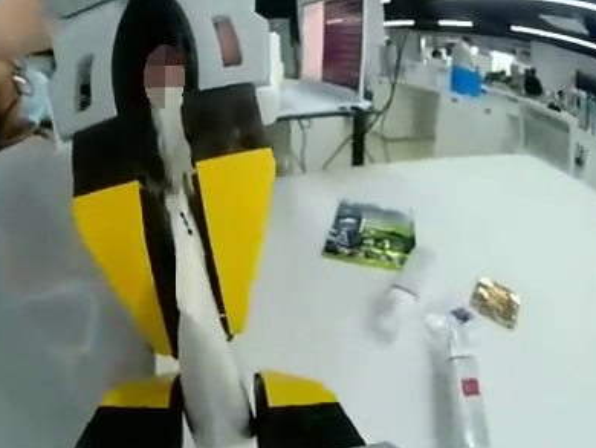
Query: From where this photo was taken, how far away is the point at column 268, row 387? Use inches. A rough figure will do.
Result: Somewhere near 4 inches.
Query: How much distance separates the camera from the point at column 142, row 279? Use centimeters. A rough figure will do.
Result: The depth is 8 centimeters.
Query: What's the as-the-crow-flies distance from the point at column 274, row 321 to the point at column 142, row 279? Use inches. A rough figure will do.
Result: ~9 inches
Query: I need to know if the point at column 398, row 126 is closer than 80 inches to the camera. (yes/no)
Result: No
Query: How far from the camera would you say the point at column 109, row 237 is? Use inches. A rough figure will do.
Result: Its depth is about 3 inches.
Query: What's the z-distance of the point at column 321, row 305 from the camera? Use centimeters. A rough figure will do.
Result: Roughly 31 centimeters from the viewpoint.
